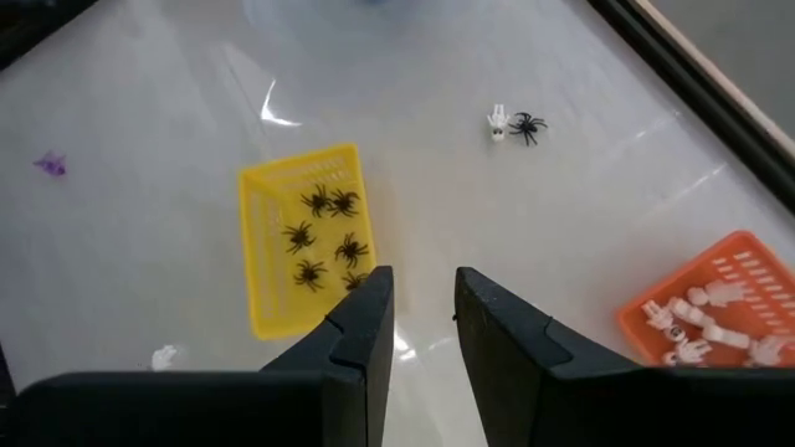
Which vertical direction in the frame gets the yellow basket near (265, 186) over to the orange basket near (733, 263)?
down
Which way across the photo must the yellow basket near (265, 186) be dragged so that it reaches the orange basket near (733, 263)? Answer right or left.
right
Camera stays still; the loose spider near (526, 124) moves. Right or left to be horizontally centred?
left
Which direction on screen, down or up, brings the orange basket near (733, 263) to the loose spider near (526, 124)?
up
